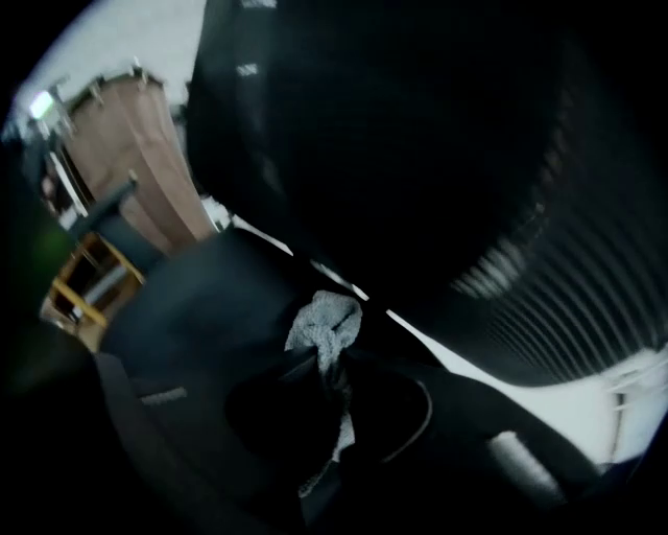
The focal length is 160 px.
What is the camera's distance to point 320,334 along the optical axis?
0.332 ft

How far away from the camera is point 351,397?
0.307 ft

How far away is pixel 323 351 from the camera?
9.6 cm

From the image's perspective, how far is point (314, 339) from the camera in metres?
0.100

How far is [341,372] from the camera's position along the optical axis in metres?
0.098

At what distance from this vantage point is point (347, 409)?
0.305 ft

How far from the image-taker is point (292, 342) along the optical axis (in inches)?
4.34

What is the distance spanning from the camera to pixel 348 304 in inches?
4.62
